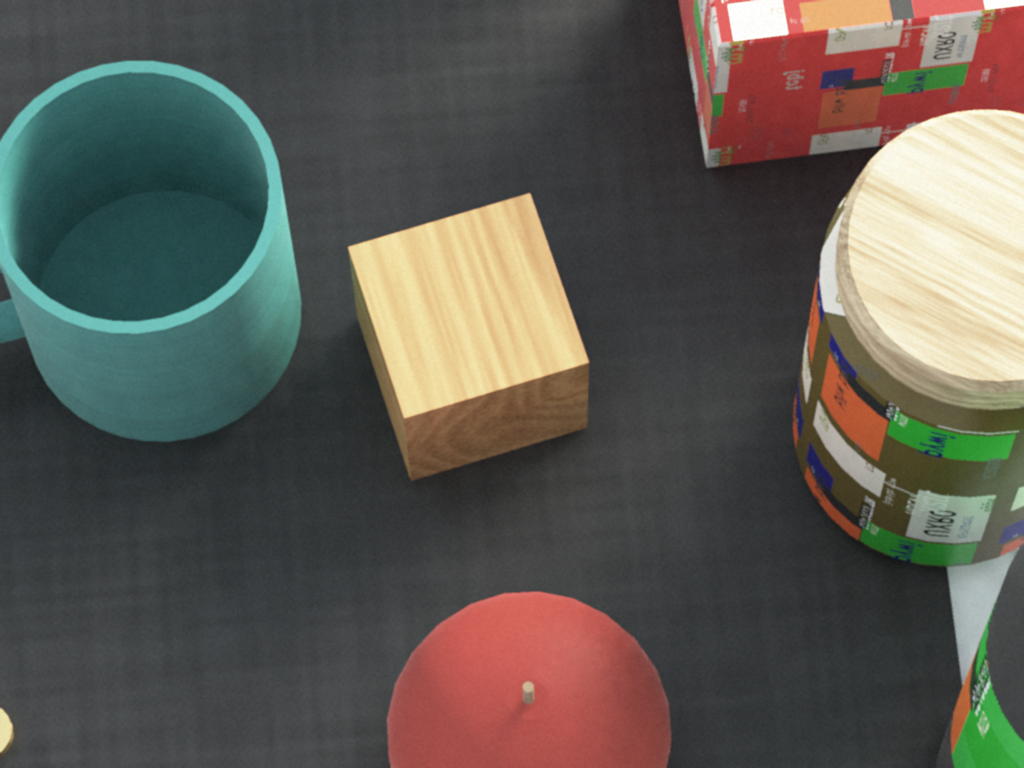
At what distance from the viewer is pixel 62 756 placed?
36.11 inches

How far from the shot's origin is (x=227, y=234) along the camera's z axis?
0.961 m

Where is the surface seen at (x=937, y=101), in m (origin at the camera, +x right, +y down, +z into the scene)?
(0.108, -0.072, 0.949)

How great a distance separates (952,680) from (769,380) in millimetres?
90

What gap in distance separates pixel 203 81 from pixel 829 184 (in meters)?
0.173

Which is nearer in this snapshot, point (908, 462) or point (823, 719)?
point (908, 462)

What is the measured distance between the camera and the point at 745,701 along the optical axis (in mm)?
920

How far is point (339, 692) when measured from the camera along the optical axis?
0.922m

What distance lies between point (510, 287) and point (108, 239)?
0.381 feet

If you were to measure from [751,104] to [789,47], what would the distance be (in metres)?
0.032

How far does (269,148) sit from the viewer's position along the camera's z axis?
35.05 inches

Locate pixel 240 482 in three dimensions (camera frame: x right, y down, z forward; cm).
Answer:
(-6.8, 2.5, 94.1)

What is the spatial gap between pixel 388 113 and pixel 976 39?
158mm

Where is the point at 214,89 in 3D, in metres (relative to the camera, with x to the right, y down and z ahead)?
(-0.071, -0.070, 0.896)

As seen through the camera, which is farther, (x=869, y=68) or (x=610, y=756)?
(x=869, y=68)

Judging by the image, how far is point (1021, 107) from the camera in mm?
960

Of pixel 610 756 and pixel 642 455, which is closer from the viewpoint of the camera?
pixel 610 756

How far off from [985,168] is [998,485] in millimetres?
80

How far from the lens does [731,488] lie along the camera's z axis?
94.0cm

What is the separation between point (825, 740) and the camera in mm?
917

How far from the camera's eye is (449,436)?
920 mm
